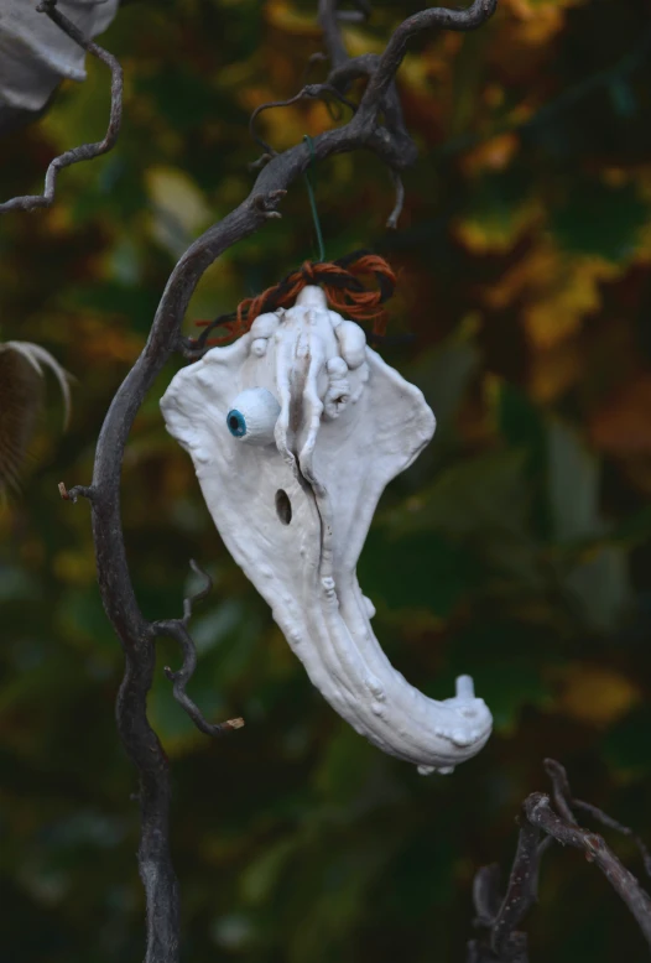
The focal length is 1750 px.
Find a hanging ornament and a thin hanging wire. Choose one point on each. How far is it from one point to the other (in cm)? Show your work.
Hanging ornament: at (317, 493), depth ~ 50.3 cm
Thin hanging wire: at (313, 198), depth ~ 55.1 cm
Offset in the image plane ~ 9.2 cm
Depth offset = 55.1 - 50.3 = 4.8 cm
Distance = sqrt(offset in the image plane**2 + depth offset**2) = sqrt(9.2**2 + 4.8**2) = 10.4 cm
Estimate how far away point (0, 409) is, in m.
0.582
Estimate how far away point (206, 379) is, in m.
0.526
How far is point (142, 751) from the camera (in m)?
0.531
